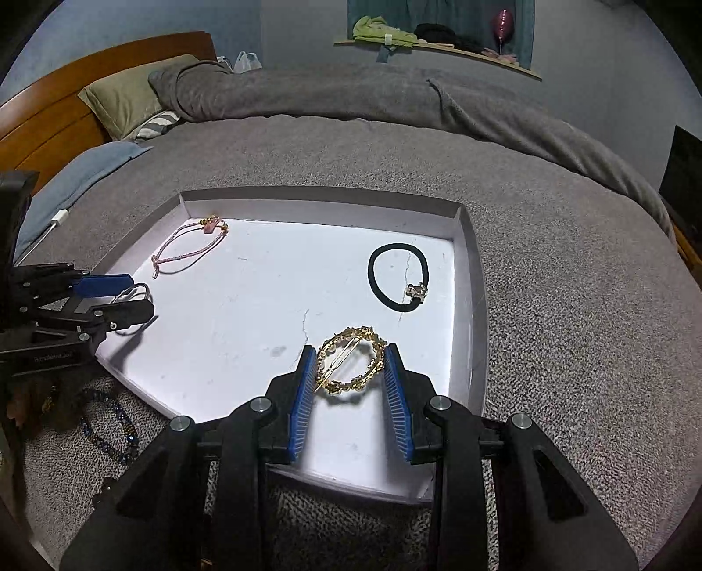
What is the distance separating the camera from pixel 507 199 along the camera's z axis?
28.2 centimetres

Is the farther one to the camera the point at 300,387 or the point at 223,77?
the point at 223,77

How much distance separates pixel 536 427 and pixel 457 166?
38.6cm

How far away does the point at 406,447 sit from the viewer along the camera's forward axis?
6.6 cm

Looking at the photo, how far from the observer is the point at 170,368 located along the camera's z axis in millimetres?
138

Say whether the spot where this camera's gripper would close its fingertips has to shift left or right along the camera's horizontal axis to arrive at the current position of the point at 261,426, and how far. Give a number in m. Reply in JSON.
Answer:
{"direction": "left", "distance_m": 0.027}

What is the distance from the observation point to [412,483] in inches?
3.73

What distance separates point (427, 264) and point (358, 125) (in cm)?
47.8

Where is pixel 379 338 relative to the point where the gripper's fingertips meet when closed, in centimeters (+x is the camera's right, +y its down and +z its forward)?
(1.6, -1.0, 1.4)

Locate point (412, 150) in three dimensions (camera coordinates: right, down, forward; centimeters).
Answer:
(10.6, -22.5, 39.4)

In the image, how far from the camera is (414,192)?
28.5 cm

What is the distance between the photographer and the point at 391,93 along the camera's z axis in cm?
52.7

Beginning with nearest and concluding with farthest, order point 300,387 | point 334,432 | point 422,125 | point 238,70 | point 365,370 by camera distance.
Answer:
point 300,387, point 334,432, point 365,370, point 422,125, point 238,70

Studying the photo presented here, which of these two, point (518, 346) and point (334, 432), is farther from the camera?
point (518, 346)

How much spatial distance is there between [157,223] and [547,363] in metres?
0.362

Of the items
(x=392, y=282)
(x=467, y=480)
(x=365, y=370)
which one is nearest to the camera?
(x=467, y=480)

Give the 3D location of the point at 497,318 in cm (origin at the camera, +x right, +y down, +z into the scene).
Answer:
(9.8, 2.0, 15.8)

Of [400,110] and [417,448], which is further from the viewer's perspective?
[400,110]

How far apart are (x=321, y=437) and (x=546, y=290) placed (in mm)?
194

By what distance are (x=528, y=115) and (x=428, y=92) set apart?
25.3cm

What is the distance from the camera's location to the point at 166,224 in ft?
0.794

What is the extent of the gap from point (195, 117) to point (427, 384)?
107.5 centimetres

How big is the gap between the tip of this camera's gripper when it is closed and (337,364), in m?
0.012

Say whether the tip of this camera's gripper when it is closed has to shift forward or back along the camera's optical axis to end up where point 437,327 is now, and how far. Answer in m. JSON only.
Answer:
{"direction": "forward", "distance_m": 0.025}

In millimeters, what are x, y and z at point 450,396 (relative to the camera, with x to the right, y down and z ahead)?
(51, 54, 121)

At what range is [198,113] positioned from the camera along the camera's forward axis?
70.7 centimetres

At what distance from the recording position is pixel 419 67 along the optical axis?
0.847 metres
